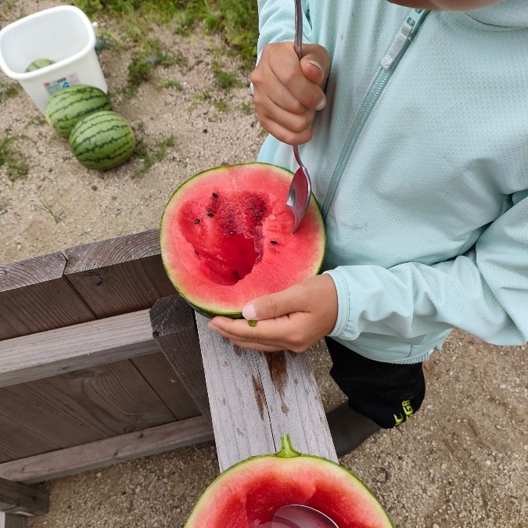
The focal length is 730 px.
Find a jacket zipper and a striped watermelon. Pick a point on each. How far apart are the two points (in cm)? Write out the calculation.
Jacket zipper: pixel (373, 97), depth ≈ 82.7 cm
Striped watermelon: pixel (73, 106), depth ≈ 175.9 cm
Gap in the image plane ≈ 61.2 cm
Depth gap = 175.9 − 82.7 = 93.2 cm
Distance = √(gap in the image plane² + depth gap²) = √(61.2² + 93.2²) = 111.5 cm
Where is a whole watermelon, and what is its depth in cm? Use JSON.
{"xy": [102, 140], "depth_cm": 168.5}
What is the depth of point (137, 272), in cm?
91.7
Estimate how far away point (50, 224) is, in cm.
170.5
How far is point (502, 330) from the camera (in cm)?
89.0
